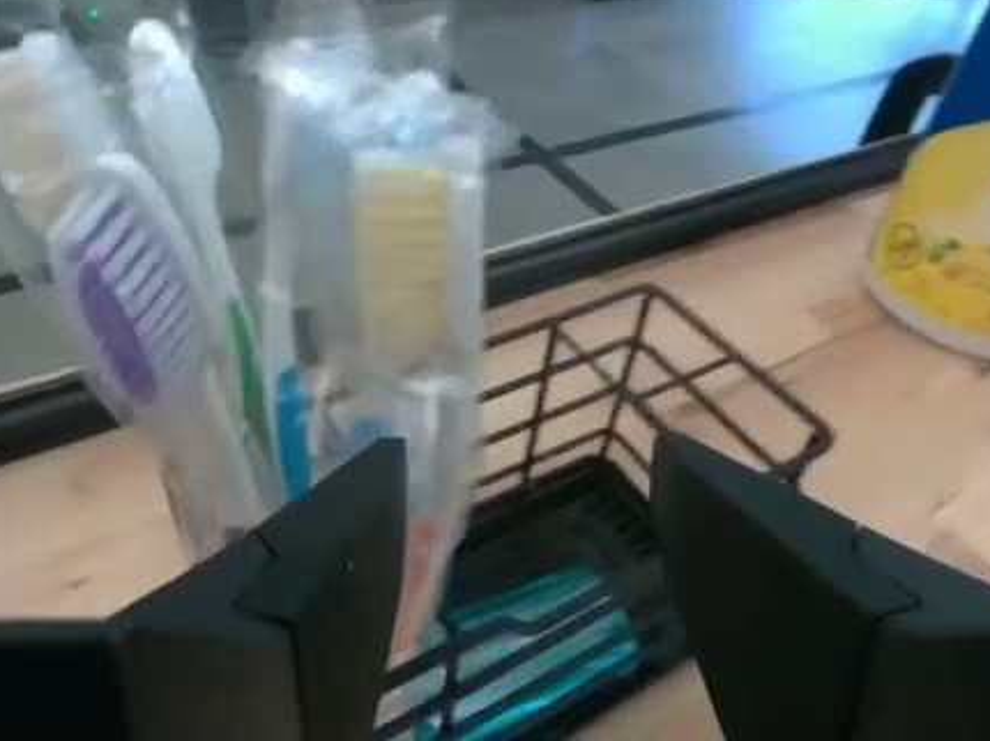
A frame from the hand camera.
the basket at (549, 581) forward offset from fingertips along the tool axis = 11.0 centimetres.
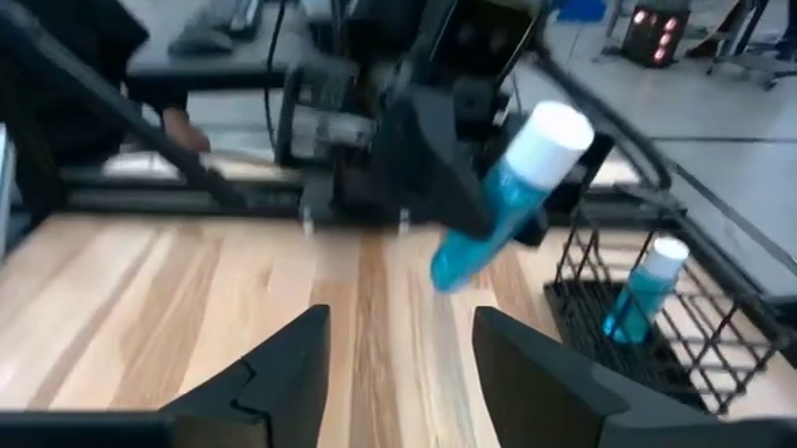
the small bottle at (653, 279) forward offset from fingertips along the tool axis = 19.1 centimetres.
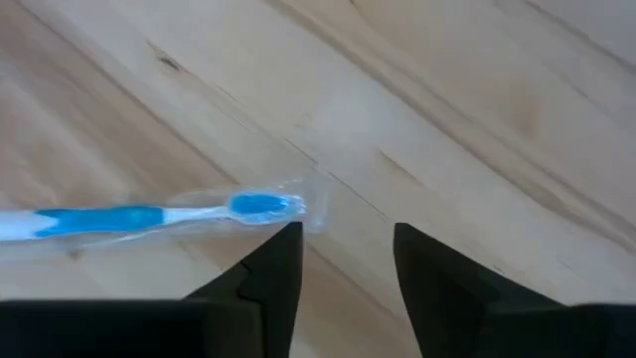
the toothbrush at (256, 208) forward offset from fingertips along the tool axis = 3.6 centimetres.
